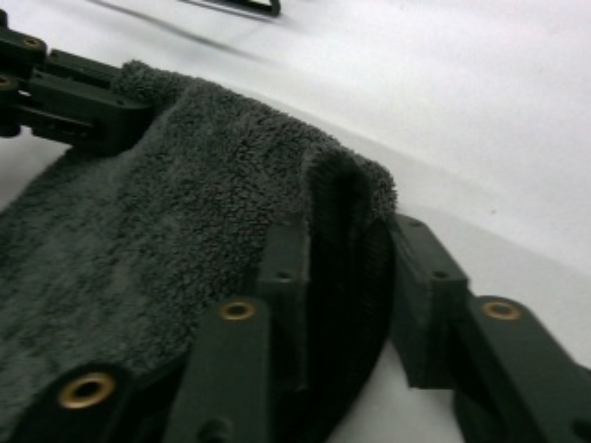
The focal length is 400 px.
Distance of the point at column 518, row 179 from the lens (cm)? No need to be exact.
11
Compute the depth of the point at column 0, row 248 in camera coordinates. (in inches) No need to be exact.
6
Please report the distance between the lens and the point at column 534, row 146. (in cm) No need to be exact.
11
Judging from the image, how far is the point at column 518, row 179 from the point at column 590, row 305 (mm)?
38
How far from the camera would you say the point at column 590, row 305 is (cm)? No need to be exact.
9
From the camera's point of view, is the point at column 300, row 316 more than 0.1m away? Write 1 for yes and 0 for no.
0
